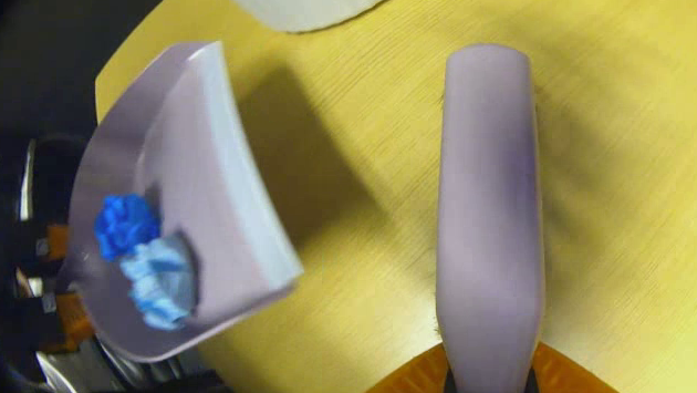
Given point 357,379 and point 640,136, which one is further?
point 357,379

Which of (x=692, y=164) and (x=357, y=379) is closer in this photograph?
(x=692, y=164)

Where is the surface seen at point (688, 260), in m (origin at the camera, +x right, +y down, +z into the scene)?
(0.198, 0.045, 0.134)

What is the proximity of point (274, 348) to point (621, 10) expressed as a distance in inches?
14.10

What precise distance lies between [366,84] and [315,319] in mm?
168

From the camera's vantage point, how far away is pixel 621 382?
145 mm

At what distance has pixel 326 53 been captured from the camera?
0.726 feet

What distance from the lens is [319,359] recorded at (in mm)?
218

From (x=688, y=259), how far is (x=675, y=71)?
14.4 cm

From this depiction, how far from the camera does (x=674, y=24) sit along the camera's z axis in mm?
138

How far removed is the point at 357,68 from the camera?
8.36 inches

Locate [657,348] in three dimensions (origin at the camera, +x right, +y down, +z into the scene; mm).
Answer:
(184, 114, 138)

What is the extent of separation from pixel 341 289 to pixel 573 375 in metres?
0.147

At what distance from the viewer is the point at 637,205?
0.149 m

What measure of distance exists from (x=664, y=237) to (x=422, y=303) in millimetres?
154

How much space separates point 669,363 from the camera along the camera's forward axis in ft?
0.435

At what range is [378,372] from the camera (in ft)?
0.665

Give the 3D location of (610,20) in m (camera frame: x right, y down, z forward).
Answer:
(0.154, -0.137, 0.156)

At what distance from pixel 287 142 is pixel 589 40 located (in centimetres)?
20.5

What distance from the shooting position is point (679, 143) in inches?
5.50
